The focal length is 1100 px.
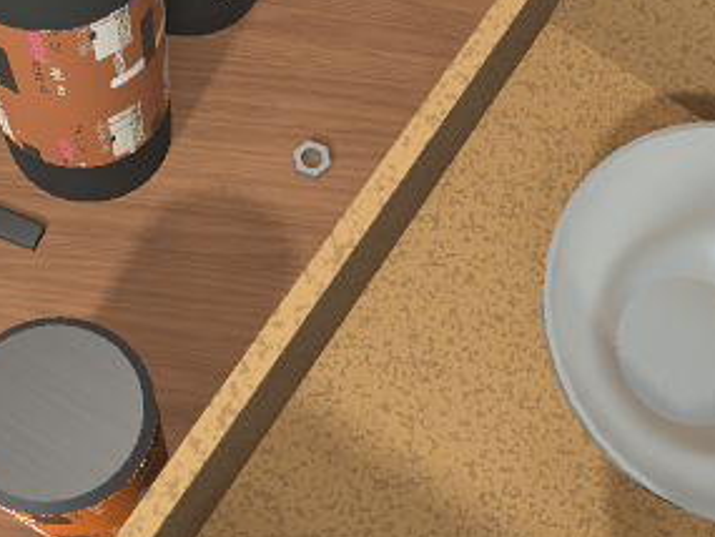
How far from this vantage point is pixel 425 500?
1.578 feet

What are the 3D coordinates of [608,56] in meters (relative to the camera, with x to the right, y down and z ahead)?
(0.129, -0.109, 0.564)

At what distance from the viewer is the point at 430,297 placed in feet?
1.679

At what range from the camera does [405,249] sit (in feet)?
1.699

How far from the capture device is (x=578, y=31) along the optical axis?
22.11 inches

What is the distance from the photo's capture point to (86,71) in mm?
397

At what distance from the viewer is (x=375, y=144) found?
53.7 centimetres

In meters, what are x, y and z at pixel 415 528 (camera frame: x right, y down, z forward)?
(0.025, 0.113, 0.476)

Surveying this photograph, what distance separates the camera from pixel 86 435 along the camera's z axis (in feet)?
1.163

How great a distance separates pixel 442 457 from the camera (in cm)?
48.8

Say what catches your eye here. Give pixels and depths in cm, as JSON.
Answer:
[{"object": "plug", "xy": [8, 224], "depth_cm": 49.4}, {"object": "can", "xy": [58, 427], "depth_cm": 35.4}]
